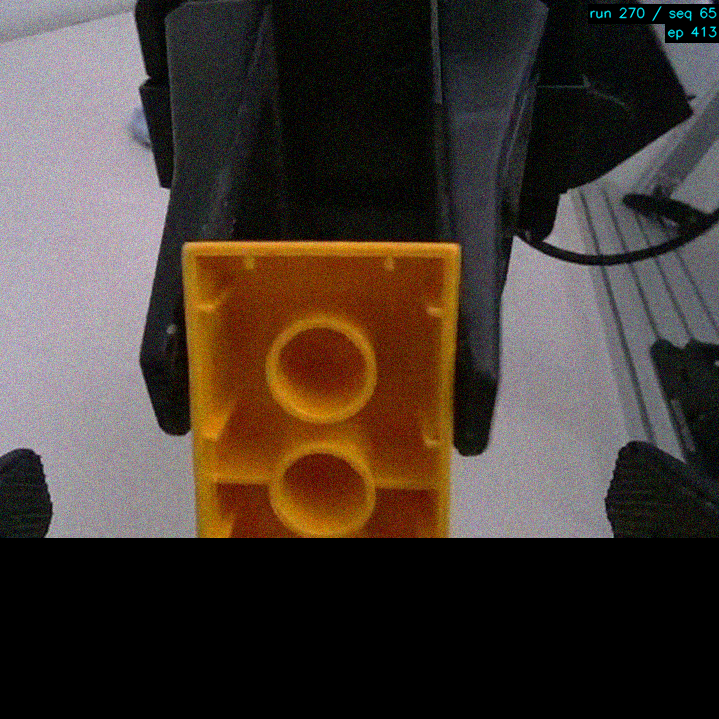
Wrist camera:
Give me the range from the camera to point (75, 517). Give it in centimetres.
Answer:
About 25.6 centimeters
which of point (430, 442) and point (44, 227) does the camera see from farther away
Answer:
Point (44, 227)
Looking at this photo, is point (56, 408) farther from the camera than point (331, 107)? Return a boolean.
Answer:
True
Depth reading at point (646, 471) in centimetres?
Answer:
About 8.7 centimeters
